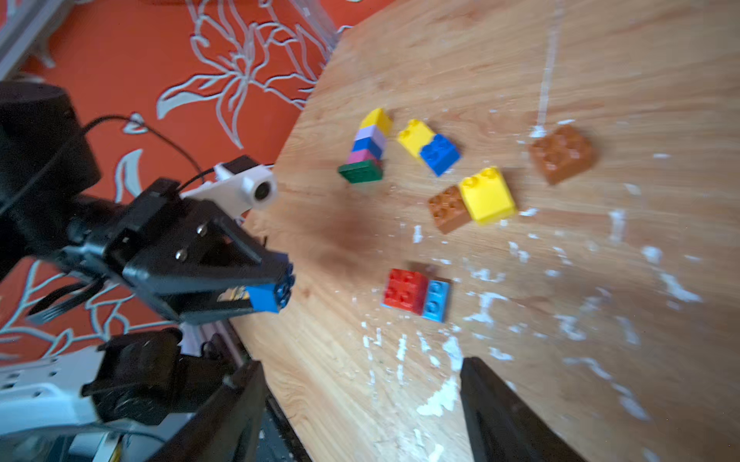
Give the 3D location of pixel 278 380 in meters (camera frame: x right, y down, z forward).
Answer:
(-0.103, 0.179, 0.320)

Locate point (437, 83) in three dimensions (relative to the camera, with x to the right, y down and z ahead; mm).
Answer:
(105, -184, 362)

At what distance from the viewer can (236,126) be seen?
0.668 m

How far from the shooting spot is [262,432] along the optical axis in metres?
0.304

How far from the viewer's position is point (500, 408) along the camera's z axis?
0.230 ft

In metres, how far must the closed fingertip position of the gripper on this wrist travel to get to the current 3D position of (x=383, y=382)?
0.161

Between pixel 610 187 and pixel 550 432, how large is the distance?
0.194 meters

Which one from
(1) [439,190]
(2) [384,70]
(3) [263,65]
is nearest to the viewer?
(1) [439,190]

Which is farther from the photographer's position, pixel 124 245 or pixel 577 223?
pixel 577 223

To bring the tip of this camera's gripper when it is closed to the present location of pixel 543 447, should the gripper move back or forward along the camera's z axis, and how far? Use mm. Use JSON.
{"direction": "back", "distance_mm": 38}

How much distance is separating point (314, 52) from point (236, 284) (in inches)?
31.77

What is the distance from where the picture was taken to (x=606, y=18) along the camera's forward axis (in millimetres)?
239

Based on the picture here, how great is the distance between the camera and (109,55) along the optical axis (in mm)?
516

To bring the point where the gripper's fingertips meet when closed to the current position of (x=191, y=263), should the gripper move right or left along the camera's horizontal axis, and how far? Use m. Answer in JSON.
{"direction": "left", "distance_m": 0.111}

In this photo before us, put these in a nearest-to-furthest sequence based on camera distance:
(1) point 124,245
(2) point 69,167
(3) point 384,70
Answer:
(1) point 124,245 < (2) point 69,167 < (3) point 384,70

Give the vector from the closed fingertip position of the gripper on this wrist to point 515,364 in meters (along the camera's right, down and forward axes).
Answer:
(0.105, 0.039, 0.082)

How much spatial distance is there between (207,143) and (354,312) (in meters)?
0.572

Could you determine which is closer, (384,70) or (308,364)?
(308,364)

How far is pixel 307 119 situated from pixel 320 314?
464mm

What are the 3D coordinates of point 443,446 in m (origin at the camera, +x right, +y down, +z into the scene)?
(0.058, 0.148, 0.185)

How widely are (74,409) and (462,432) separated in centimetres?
38.0

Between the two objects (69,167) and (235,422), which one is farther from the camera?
(69,167)

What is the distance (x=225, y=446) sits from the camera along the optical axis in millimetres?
73

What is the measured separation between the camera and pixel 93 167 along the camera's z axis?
20.1 centimetres

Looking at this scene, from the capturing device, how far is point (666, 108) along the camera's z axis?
0.598ft

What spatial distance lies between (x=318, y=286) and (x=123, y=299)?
52.6 cm

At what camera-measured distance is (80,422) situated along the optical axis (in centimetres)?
27.3
